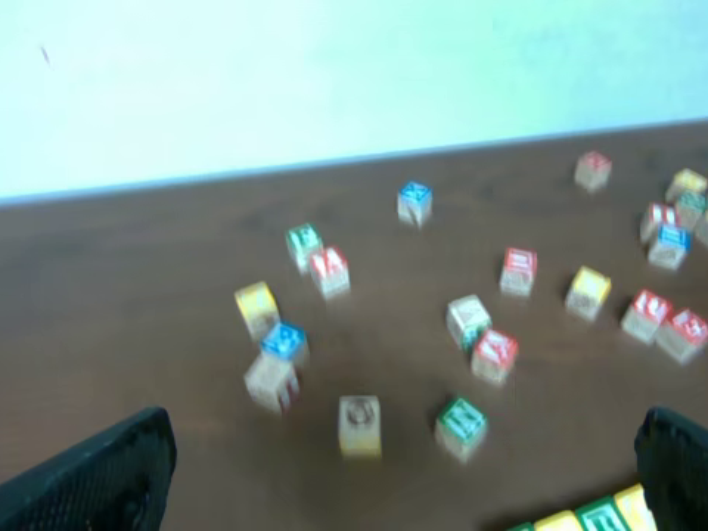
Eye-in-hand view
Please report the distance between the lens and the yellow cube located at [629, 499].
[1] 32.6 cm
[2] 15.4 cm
[1] 32.6 cm
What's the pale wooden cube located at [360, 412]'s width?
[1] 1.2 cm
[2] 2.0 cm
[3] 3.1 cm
[3] 3.1 cm
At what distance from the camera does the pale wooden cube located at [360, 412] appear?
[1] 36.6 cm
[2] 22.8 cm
[1] 36.6 cm
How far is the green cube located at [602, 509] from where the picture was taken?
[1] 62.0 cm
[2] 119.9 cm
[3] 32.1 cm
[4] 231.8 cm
[3] 32.1 cm
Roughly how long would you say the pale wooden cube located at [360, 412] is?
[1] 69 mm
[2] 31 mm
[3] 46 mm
[3] 46 mm
